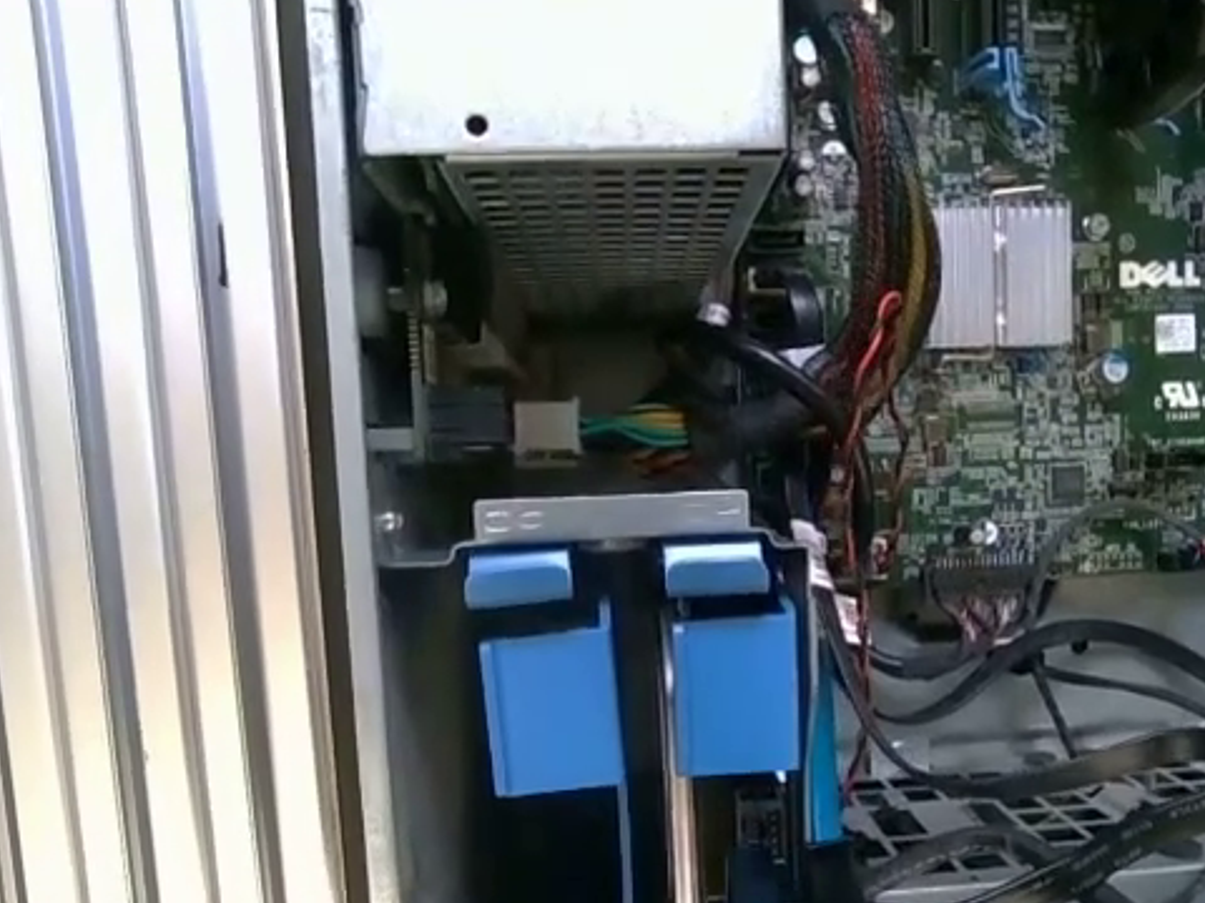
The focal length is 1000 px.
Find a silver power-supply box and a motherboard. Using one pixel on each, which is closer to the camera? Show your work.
Silver power-supply box: at (598, 106), depth ≈ 14.5 cm
Motherboard: at (1186, 342), depth ≈ 30.6 cm
Compare the depths: 14.5 < 30.6
Answer: silver power-supply box
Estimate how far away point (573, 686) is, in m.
0.162
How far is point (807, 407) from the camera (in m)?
0.225
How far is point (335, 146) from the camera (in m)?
0.138
